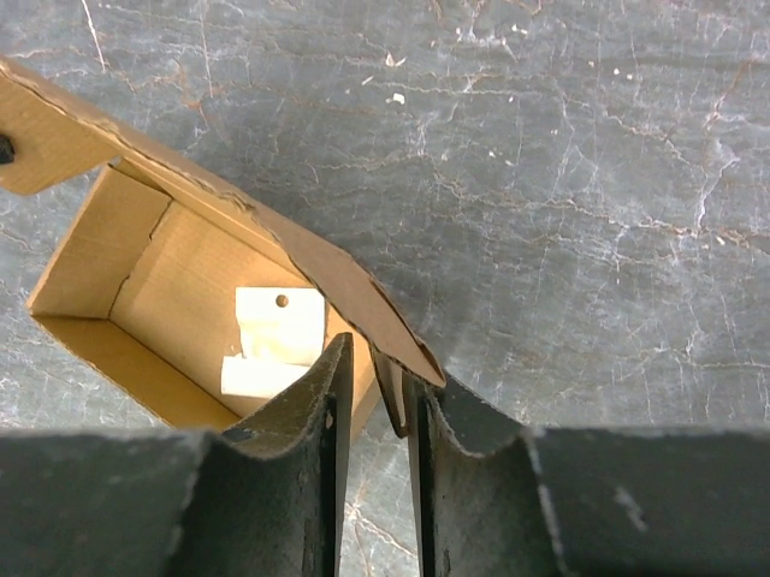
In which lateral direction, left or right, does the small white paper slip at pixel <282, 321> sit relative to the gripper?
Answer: Left, judging by the image.
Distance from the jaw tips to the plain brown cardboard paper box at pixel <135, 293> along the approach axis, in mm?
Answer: Roughly 102 mm.
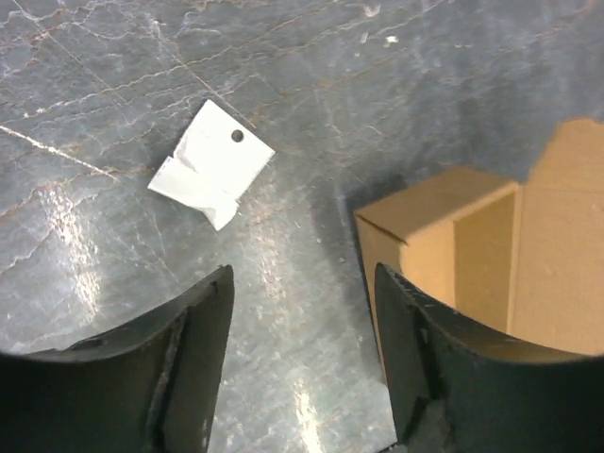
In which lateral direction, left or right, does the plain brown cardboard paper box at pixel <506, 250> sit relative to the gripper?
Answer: Right, judging by the image.
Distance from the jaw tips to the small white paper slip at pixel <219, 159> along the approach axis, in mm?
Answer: Roughly 103 mm.
